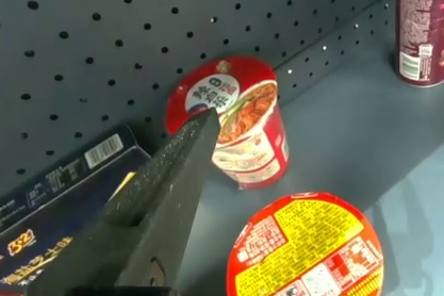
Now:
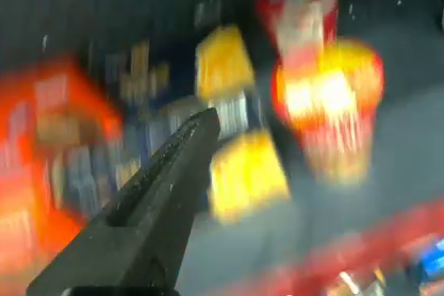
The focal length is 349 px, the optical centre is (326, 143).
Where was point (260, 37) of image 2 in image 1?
hidden
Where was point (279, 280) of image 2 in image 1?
out of view
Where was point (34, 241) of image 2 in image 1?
out of view
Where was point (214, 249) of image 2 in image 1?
out of view
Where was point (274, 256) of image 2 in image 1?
out of view
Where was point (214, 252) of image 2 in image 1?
out of view
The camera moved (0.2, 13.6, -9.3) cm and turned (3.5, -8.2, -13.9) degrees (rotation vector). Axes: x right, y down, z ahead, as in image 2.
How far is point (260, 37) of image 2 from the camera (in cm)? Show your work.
In image 1: hidden, so can't triangulate
Estimated depth ≈ 47.2 cm
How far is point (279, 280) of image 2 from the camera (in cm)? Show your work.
In image 1: out of view, so can't triangulate
Estimated depth ≈ 29.6 cm
